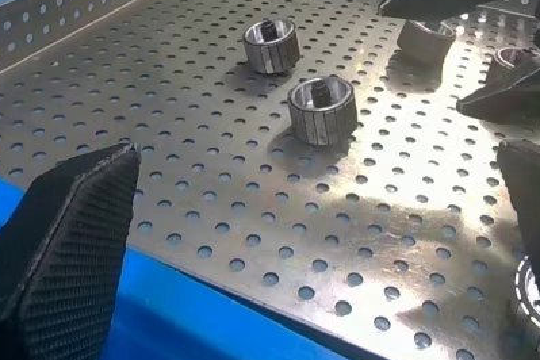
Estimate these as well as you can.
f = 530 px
Q: Camera-to-metal roller at pixel column 322, row 108 range?
A. 15.4 centimeters
B. 26.8 centimeters
A: B.
Q: Find the true width of the metal roller at pixel column 322, row 108.
A. 1.2 centimeters
B. 2.0 centimeters
C. 3.3 centimeters
D. 0.7 centimeters
A: C.
